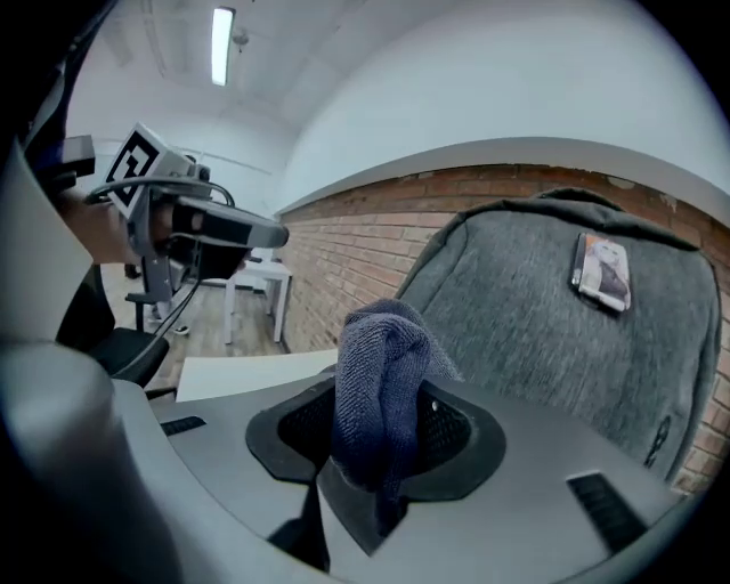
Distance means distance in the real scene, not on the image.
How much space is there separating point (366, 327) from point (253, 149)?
3.616 metres

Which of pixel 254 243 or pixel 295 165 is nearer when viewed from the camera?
pixel 254 243

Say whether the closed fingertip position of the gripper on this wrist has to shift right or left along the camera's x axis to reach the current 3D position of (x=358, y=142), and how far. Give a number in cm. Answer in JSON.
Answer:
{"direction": "left", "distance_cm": 6.5}

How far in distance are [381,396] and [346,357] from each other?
0.026 meters

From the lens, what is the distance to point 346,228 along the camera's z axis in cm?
91.1

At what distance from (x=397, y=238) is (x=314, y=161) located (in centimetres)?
112.2

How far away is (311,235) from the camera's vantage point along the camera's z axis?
128.8cm

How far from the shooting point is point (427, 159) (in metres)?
0.434

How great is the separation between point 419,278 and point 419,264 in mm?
19

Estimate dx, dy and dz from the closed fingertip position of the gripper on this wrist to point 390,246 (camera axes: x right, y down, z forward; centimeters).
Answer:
(7.2, -22.3, 54.8)

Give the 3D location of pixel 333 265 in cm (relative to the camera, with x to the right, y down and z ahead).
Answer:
(-23.3, -14.6, 96.7)

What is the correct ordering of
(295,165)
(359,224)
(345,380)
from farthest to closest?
1. (295,165)
2. (359,224)
3. (345,380)

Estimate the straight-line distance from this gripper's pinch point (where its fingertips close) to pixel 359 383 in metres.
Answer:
0.037

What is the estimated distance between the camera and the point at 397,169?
54.5 centimetres

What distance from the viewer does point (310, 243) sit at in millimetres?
1281

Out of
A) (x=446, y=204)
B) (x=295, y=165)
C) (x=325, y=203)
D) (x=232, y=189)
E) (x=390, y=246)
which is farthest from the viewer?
(x=232, y=189)

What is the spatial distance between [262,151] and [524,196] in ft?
11.649

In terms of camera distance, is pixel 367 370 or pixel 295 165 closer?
pixel 367 370

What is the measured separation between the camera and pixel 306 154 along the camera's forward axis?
1.394m

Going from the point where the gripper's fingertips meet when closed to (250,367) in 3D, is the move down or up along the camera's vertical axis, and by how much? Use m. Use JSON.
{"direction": "down", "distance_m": 0.129}

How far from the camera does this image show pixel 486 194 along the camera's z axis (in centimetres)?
39.7

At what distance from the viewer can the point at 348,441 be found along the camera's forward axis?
0.070 meters

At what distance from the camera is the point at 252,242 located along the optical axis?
12.7 centimetres

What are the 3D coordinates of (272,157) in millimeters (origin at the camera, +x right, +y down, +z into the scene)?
(-1731, -2251, 2229)

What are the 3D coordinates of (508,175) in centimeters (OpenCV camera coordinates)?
(36.9, -31.9, 34.7)

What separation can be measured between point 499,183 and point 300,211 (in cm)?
179.7
